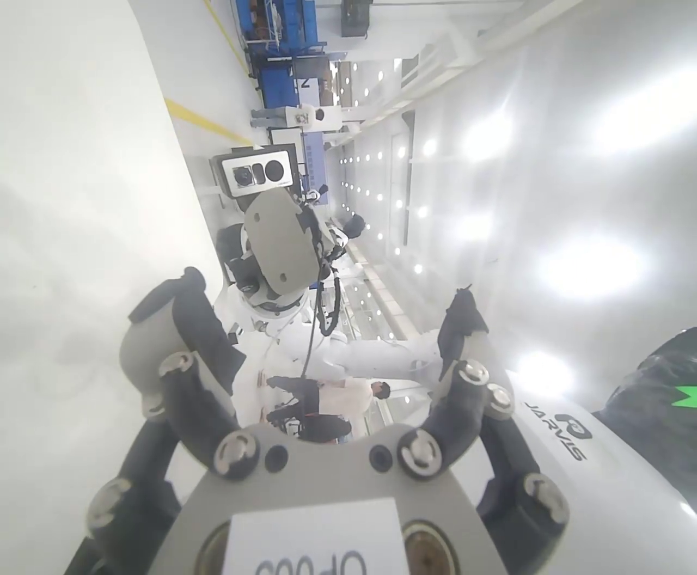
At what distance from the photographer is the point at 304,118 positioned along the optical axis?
552.0cm

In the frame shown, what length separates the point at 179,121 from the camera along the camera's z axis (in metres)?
2.004

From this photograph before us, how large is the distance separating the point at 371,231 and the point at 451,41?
14.116ft

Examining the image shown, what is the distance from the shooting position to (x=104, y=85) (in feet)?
1.170

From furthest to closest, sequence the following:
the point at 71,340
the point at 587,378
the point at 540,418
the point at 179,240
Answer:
the point at 587,378
the point at 179,240
the point at 540,418
the point at 71,340

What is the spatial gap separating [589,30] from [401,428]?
4729mm

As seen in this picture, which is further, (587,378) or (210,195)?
(587,378)

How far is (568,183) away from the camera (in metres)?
2.985

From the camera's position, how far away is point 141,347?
0.083m

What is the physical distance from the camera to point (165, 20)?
2.001 m

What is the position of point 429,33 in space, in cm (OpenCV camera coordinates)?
(169.6, -451.5, 434.6)

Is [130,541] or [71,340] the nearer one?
[130,541]

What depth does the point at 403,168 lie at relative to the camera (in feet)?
20.446

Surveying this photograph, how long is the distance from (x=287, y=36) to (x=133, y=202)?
251.24 inches

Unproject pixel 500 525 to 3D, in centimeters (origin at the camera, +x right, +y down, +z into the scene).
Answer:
(4.3, 6.2, 6.3)

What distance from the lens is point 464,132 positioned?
4.383m

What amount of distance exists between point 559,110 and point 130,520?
4.623 metres

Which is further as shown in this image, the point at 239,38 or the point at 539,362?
the point at 239,38

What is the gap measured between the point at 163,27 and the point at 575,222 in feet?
15.155

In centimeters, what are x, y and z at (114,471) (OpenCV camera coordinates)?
(-26.2, 22.0, 28.8)

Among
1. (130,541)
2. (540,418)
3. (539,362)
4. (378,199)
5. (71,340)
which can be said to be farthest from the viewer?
(378,199)

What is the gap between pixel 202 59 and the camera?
2733 mm

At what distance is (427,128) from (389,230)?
2.665 meters
